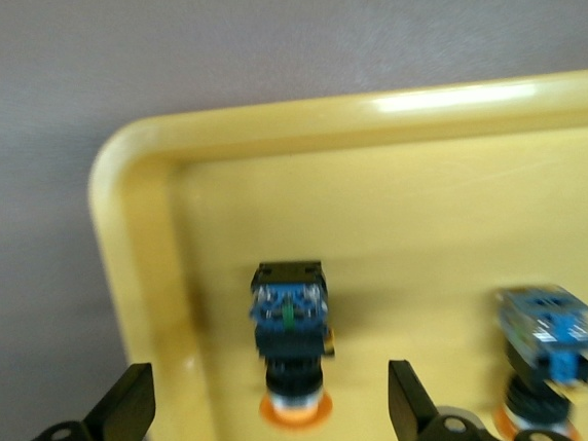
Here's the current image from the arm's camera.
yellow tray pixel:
(150, 243)
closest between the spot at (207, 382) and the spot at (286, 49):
The spot at (286, 49).
